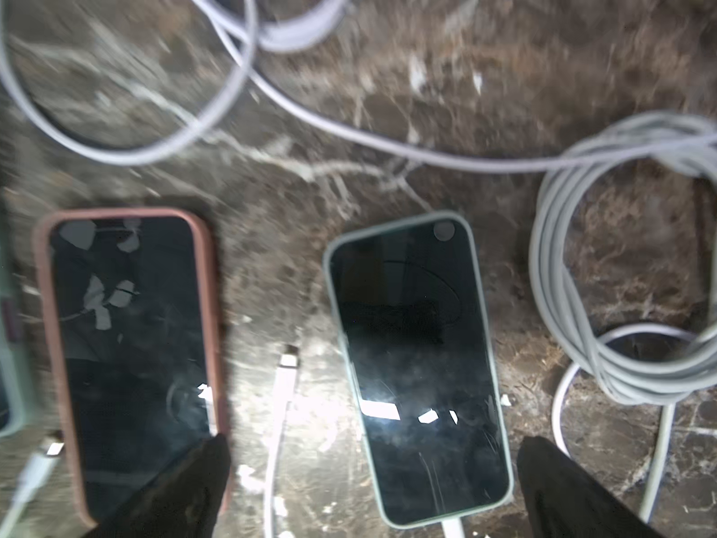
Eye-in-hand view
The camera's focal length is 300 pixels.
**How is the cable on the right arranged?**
It is wound into a loose coil.

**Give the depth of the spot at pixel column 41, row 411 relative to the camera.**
About 15.9 centimeters.

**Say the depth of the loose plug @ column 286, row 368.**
About 15.6 centimeters.

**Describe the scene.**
Phones with dark screens lie on a brown marbled surface, one in a pinkish-red case and another with a pale green edge, with part of a green object at the left edge. White and grey cables are spread around them, some coiled and some with loose ends. Two dark gripper fingers reach in from the bottom.

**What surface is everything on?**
Everything is on a brown, marble-patterned surface with pale veins.

